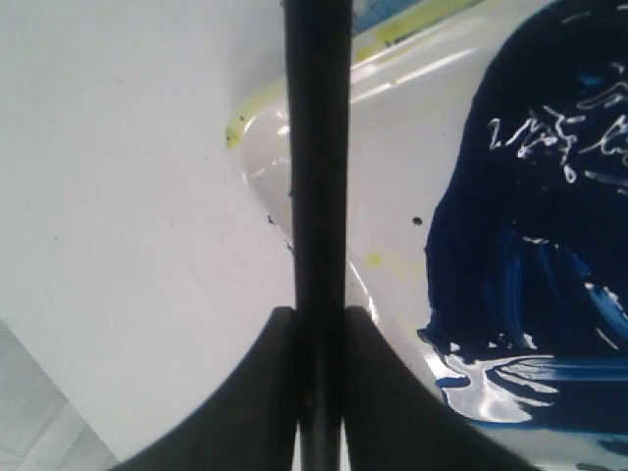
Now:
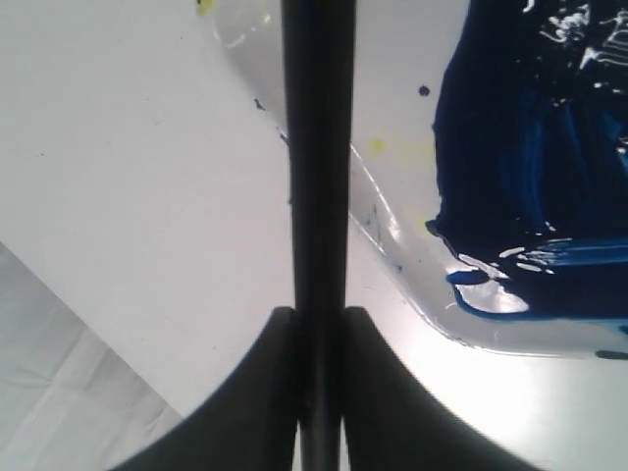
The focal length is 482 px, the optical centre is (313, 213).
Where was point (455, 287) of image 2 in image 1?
[443, 390]
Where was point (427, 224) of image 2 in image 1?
[418, 331]
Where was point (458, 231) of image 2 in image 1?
[448, 339]
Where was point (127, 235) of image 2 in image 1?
[126, 318]
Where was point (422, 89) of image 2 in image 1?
[415, 220]
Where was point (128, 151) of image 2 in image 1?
[140, 243]
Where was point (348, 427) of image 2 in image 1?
on the gripper
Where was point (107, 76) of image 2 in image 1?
[132, 180]
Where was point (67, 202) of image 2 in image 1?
[71, 283]
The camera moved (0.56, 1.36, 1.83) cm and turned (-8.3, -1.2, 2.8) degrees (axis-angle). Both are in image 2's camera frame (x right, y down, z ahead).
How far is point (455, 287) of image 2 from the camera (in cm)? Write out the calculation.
In image 1: (443, 390)
Lens distortion: small
With the camera's turn undone = (443, 390) rotated by (8.3, 1.2, -2.8) degrees = (455, 309)
Shift in y = 309 - 287 = 22 px
Pixels from centre = 309 - 213 = 96 px
Depth = (focal length · move down - pixels from centre · move ahead) / shift = (482 · 1.36 - 96 · 1.83) / 22 = (655.52 - 175.68) / 22 = 479.84 / 22 = 21.8 cm
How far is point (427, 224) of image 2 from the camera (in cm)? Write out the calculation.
In image 1: (418, 331)
Lens distortion: small
With the camera's turn undone = (418, 331) rotated by (8.3, 1.2, -2.8) degrees = (430, 254)
Shift in y = 254 - 224 = 30 px
Pixels from centre = 254 - 213 = 41 px
Depth = (focal length · move down - pixels from centre · move ahead) / shift = (482 · 1.36 - 41 · 1.83) / 30 = (655.52 - 75.03) / 30 = 580.49 / 30 = 19.3 cm
